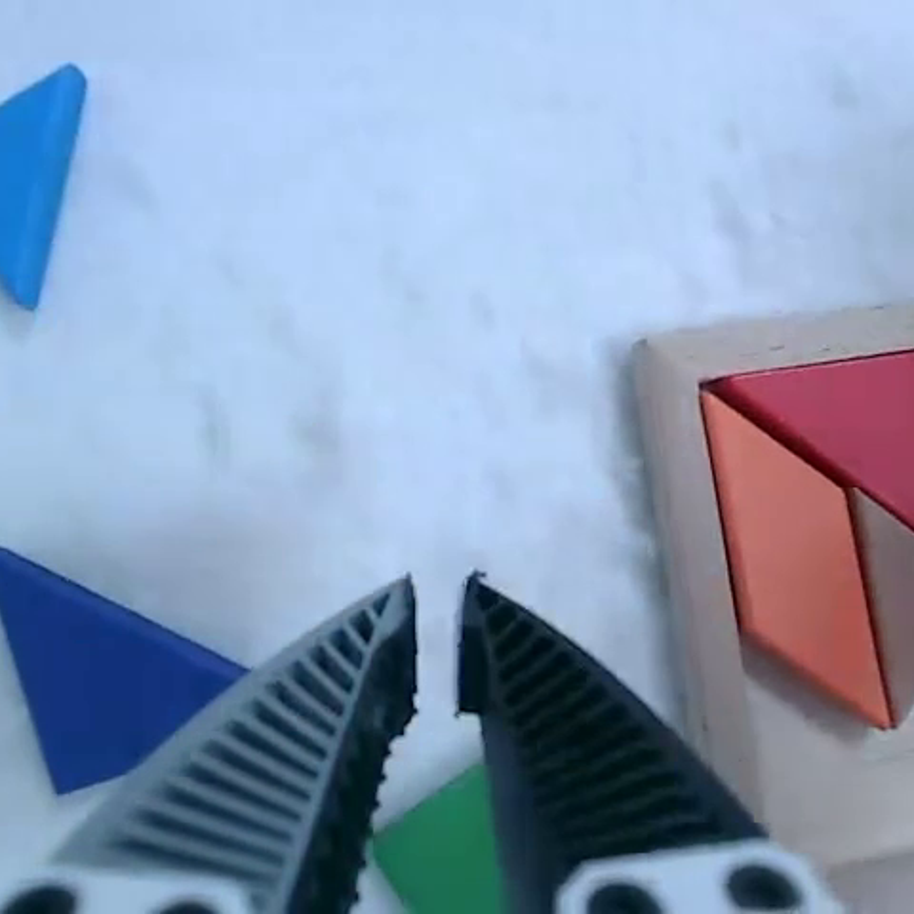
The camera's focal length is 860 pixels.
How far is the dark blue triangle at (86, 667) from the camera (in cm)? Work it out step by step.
Real size: about 3.0 cm
Endpoints: (42, 756), (118, 604)
Size in the image = sqrt((118 - 42)^2 + (756 - 604)^2) = 170 px
Depth = focal length * real size / size in the image = 860 * 3.0 / 170 = 15.2 cm
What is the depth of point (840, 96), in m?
0.18
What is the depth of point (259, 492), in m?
0.17
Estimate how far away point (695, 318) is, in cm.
17.9
